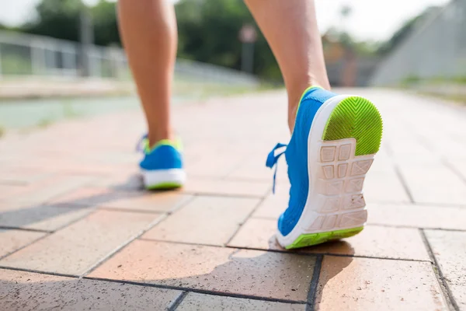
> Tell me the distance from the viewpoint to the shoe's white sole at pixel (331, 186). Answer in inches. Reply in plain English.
The camera is separated from the shoe's white sole at pixel (331, 186) by 33.6in.
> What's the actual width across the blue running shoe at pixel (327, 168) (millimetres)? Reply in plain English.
From the image, the width of the blue running shoe at pixel (327, 168) is estimated at 114mm.
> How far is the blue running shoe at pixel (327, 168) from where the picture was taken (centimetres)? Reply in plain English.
Relative to the camera, the blue running shoe at pixel (327, 168) sits at a depth of 84.1cm.
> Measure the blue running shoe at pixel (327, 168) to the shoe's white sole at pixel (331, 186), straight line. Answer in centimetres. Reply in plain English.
The straight-line distance between the blue running shoe at pixel (327, 168) and the shoe's white sole at pixel (331, 186) is 2.5cm.
